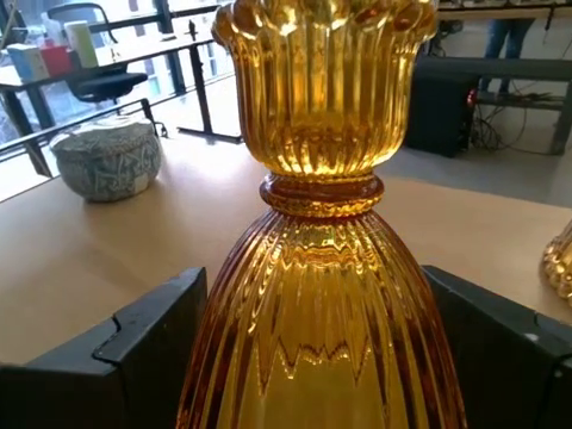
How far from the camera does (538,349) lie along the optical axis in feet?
0.203

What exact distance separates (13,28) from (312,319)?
380.2cm

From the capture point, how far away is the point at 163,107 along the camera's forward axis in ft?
12.154

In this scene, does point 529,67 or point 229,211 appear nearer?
point 229,211

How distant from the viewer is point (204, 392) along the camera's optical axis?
2.90 inches

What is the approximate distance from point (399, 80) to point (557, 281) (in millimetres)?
118

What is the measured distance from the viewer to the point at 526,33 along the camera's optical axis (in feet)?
9.085

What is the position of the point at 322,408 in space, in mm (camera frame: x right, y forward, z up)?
(7, 69, -35)

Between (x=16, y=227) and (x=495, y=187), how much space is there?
2.340 m

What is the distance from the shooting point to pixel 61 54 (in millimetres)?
1912

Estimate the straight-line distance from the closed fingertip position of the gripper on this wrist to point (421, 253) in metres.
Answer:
0.085

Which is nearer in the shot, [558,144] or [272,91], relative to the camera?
[272,91]

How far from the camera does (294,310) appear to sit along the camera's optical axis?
0.073 m

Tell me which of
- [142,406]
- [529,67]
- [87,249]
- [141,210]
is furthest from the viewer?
[529,67]

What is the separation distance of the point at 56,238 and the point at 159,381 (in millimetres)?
177

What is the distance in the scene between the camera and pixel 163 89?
3.822m

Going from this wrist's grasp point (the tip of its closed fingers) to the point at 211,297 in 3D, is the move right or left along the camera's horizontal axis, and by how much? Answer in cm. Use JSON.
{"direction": "left", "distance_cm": 2.6}

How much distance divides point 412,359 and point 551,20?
295.2cm

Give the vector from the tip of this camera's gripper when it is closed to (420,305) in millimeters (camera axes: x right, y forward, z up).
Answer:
(18, -32, 0)

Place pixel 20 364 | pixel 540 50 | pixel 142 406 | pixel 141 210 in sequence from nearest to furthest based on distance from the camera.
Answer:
pixel 142 406 → pixel 20 364 → pixel 141 210 → pixel 540 50

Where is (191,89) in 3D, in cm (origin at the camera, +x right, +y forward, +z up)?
(-94.3, 382.5, 123.9)

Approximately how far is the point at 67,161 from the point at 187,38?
2.824m

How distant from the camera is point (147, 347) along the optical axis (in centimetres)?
6.6

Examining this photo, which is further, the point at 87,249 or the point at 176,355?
the point at 87,249

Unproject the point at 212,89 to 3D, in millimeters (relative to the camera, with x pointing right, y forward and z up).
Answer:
(-753, 3953, 1279)

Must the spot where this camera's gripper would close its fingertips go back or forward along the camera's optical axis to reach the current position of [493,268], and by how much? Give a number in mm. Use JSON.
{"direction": "forward", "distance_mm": 54}

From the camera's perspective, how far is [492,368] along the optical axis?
0.073 m
